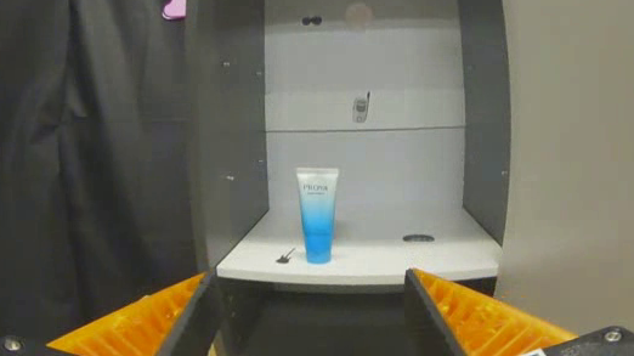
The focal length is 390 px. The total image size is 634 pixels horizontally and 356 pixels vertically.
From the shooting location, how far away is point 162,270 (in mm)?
971

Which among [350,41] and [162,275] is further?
[162,275]

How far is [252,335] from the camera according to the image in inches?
22.07

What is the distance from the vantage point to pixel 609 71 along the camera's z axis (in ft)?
0.659

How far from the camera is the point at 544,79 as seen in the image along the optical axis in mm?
293

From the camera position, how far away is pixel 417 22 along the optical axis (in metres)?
0.587

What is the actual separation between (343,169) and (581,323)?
0.474 meters

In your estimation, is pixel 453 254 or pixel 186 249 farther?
pixel 186 249

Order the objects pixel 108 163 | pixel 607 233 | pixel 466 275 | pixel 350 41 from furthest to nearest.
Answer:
pixel 108 163, pixel 350 41, pixel 466 275, pixel 607 233

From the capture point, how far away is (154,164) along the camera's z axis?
0.925 meters

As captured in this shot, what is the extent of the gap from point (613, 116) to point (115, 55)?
1023mm

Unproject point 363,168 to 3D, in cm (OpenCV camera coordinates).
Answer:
(7.7, -1.7, 64.7)

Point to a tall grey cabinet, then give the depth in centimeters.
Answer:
(227, 57), 48.2 centimeters

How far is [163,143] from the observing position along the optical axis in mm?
919

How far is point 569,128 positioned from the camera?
266 millimetres

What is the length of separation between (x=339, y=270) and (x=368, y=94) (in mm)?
340

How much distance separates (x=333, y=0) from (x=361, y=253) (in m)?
0.463

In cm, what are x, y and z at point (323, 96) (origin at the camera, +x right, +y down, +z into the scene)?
(1.1, -15.2, 62.9)
